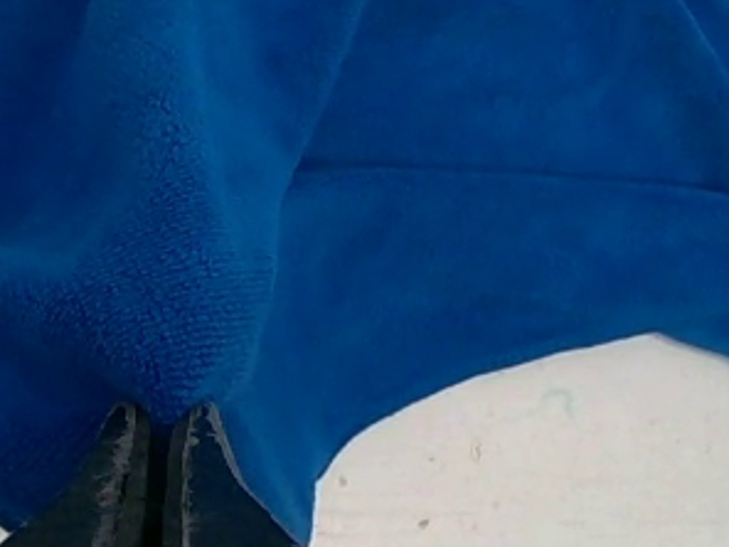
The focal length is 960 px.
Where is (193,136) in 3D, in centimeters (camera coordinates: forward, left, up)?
(19.3, 3.5, 2.8)

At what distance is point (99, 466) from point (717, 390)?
314mm

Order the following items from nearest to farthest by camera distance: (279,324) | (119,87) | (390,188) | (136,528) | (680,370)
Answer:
(136,528) → (119,87) → (279,324) → (390,188) → (680,370)

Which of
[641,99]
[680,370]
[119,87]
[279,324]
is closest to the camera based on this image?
[119,87]

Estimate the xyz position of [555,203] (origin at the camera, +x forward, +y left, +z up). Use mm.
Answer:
(321, -60, 23)

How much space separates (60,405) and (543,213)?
0.642ft

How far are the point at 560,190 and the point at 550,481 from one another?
9.8 cm

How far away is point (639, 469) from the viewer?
35.7cm

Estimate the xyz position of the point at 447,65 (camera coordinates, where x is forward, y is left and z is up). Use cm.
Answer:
(30.6, -2.5, 6.5)

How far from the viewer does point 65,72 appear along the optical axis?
0.768 feet

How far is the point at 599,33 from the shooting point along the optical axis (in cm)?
33.1

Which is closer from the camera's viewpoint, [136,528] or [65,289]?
[136,528]

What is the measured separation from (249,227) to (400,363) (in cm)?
10.5

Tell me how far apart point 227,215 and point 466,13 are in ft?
0.494

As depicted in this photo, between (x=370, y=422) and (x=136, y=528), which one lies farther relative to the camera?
(x=370, y=422)

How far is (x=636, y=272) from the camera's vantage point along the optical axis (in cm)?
33.3

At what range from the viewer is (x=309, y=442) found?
0.910ft

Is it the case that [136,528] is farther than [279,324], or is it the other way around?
[279,324]

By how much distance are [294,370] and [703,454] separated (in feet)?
0.589

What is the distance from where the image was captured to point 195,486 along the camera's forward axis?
103mm

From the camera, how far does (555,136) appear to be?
0.328 metres

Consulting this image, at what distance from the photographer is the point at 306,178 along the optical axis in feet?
0.911

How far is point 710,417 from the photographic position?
14.78 inches
